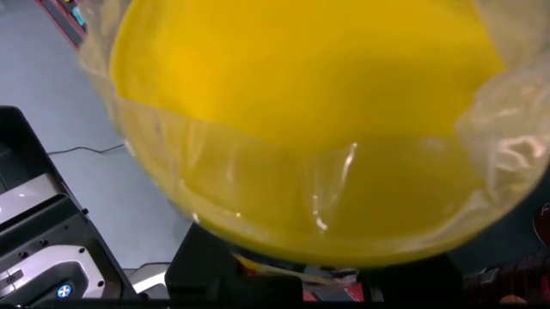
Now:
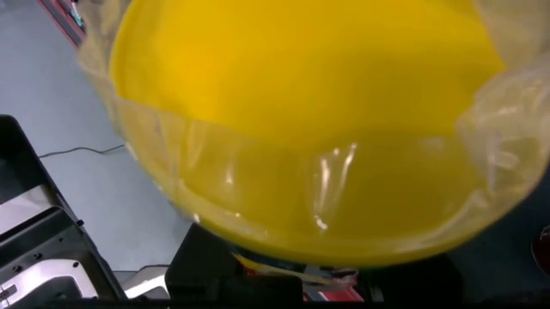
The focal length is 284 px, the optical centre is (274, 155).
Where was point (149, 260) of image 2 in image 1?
[150, 258]
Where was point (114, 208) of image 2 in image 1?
[113, 206]
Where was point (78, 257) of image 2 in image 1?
[84, 243]
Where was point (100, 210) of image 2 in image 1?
[99, 209]
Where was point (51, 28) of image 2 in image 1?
[50, 29]
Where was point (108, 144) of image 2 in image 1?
[108, 143]
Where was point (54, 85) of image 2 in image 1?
[53, 85]
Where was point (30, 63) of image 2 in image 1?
[29, 63]
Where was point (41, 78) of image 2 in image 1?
[40, 78]
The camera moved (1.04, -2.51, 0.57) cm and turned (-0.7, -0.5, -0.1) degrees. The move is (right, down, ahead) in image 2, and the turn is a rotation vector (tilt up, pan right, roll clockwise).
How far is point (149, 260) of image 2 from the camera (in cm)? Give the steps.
Match in image 1: (150, 258)
Lens distortion: small
Corrected for the turn = (150, 258) rotated by (0.7, 0.5, 0.1) degrees = (153, 254)
Shift in y = 254 - 260 = -6 px, too small to triangulate
Depth by eye ≈ 122.4 cm
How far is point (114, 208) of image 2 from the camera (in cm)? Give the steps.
Match in image 1: (113, 206)
Lens distortion: small
Corrected for the turn = (113, 206) rotated by (0.7, 0.5, 0.1) degrees = (117, 202)
Shift in y = 202 - 208 = -6 px, too small to triangulate
Depth by eye ≈ 134.9 cm
